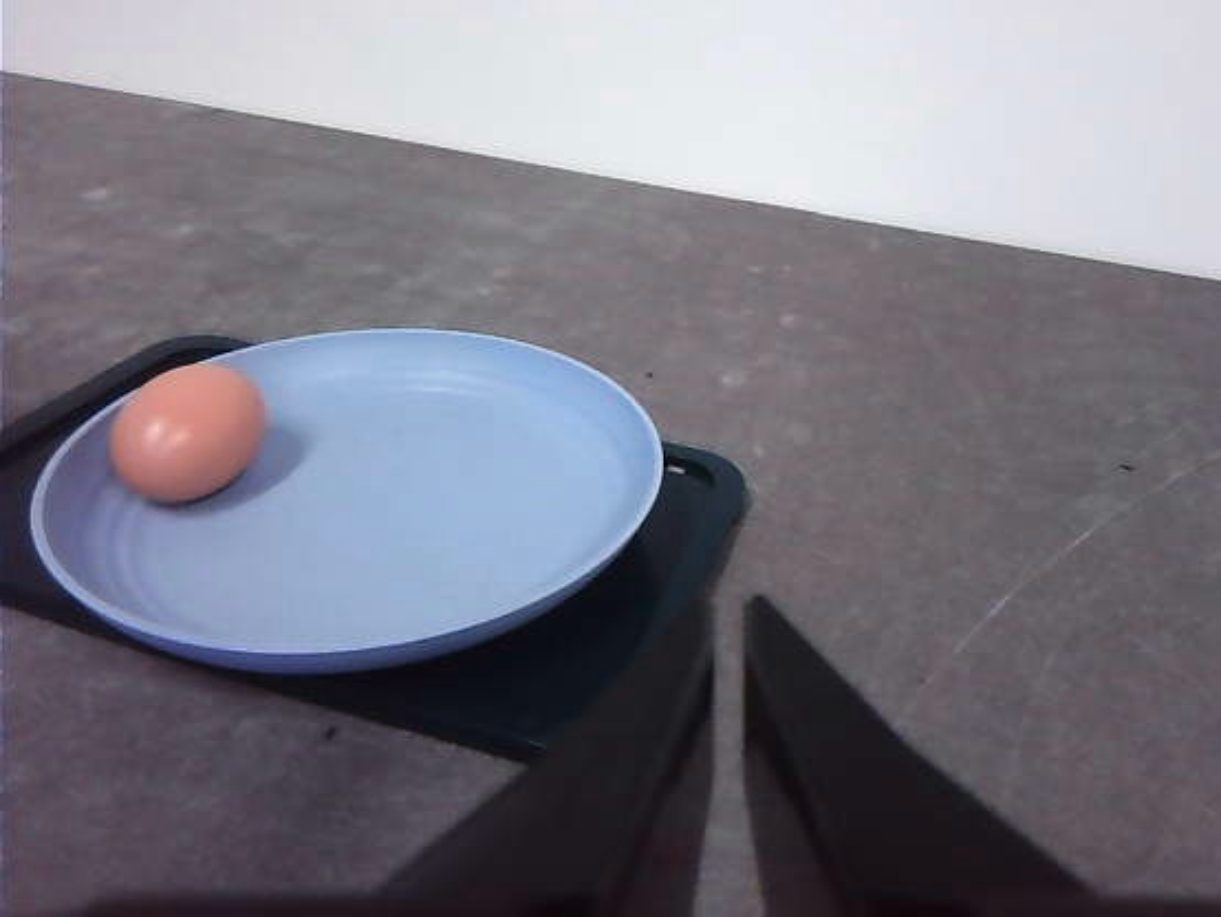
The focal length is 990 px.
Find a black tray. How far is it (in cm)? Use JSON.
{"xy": [501, 695], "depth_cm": 29.2}
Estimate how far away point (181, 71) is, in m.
0.789
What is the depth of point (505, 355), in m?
0.424
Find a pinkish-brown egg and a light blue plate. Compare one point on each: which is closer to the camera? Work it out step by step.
Pinkish-brown egg: at (188, 430), depth ~ 33.2 cm
Light blue plate: at (444, 481), depth ~ 37.4 cm
Depths: 33.2 < 37.4
Closer to the camera: pinkish-brown egg
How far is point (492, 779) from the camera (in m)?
0.273
